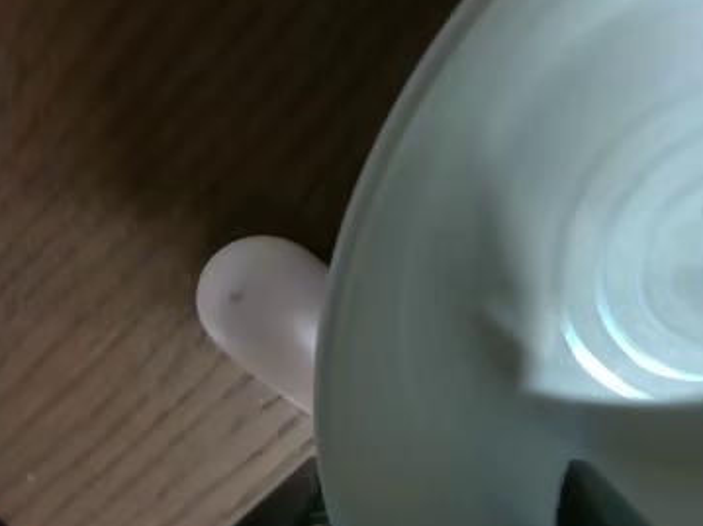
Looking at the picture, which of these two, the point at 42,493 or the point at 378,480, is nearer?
the point at 378,480

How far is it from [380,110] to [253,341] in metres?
0.044

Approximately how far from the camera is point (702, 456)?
0.098 m

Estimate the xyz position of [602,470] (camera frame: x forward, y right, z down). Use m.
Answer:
(0.097, 0.040, 0.034)

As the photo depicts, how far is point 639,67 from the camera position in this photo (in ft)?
0.258

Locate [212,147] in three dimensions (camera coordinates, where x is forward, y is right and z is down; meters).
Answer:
(0.100, -0.020, -0.017)

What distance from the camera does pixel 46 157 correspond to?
103 mm

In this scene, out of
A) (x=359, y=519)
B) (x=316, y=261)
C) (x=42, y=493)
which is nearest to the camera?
(x=359, y=519)

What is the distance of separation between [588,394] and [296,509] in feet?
0.154

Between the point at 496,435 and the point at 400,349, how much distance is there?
22mm

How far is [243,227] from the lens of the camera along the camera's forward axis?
10.4 centimetres

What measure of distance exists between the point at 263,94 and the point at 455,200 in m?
0.034

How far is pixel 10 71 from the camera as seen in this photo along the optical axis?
9.9cm

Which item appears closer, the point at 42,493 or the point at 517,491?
the point at 517,491

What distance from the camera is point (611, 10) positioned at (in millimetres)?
75

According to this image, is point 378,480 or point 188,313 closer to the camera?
point 378,480

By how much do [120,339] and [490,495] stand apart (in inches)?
2.66

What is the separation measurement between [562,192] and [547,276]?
0.041 feet

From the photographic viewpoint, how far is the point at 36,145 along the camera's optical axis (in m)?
0.103

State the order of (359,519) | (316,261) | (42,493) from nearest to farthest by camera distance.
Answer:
1. (359,519)
2. (316,261)
3. (42,493)

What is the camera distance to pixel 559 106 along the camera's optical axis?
80mm

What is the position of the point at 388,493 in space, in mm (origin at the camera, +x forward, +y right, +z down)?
(76, 5, 28)

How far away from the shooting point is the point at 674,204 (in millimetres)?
85
